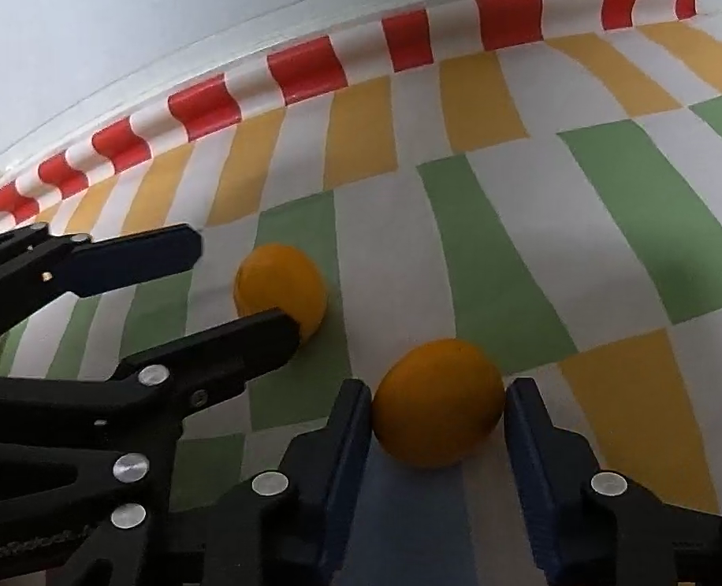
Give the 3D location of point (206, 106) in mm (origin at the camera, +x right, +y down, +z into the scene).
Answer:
(-107, -122, 299)

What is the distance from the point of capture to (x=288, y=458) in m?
0.095

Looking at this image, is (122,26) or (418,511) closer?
(418,511)

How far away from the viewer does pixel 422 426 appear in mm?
114

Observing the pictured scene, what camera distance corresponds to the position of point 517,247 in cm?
16.9

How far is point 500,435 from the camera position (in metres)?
0.127

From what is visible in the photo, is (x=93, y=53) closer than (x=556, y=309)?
No

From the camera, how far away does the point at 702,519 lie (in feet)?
0.209

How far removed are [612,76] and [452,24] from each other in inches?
4.10

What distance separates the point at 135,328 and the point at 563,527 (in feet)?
0.645

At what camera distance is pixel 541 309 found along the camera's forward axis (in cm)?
14.9

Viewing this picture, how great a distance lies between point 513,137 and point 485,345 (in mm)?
115

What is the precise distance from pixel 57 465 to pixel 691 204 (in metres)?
0.213

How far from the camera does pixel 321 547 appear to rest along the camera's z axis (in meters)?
0.074

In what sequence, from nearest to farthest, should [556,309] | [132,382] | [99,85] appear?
1. [132,382]
2. [556,309]
3. [99,85]

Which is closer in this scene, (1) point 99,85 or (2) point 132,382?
(2) point 132,382

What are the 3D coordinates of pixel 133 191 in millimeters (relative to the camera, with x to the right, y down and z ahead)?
(-158, -66, 302)

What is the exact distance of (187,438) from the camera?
16.1cm

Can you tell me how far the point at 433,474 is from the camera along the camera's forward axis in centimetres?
12.7

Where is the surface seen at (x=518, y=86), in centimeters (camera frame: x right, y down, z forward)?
(8.4, -11.4, 24.0)

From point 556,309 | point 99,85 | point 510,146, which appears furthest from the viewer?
point 99,85

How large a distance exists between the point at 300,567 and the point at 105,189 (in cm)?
33.3
